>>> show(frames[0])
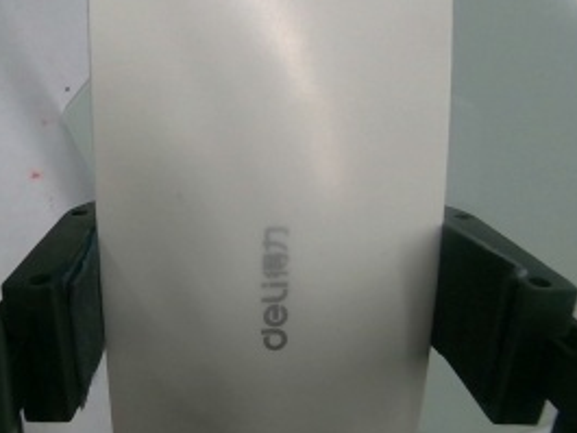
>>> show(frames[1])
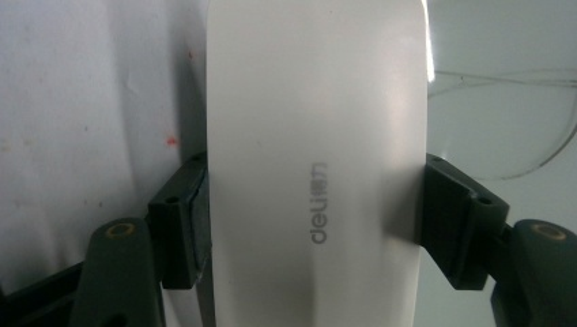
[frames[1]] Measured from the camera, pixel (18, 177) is 63 mm away.
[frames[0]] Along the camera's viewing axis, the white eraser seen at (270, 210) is 82 mm out.
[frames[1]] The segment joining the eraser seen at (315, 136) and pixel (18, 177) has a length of 69 mm.
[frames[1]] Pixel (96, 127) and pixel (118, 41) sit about 27 mm from each other.
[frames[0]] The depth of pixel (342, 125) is 83 mm.
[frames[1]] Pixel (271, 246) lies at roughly 85 mm from the camera.
